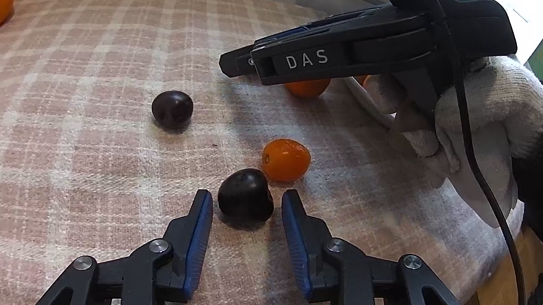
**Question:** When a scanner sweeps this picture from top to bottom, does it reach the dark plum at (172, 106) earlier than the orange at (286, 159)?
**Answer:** yes

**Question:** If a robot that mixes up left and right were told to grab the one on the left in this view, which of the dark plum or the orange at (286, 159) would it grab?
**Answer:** the orange

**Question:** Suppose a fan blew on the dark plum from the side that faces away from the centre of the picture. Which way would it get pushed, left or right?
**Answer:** right

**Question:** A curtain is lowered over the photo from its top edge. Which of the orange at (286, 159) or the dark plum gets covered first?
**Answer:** the dark plum

